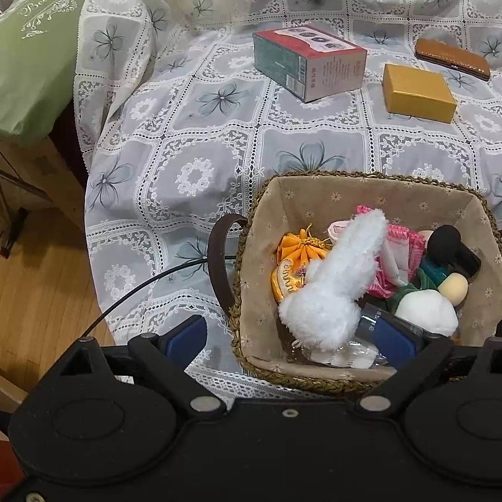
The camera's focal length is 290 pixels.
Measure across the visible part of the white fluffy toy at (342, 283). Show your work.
True span ≈ 10.6 cm
Opposite edges: (298, 344), (387, 224)
Apparent span = √((387 − 298)² + (344 − 224)²) = 149 px
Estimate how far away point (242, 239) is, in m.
0.23
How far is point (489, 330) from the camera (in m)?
0.20
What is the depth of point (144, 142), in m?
0.30
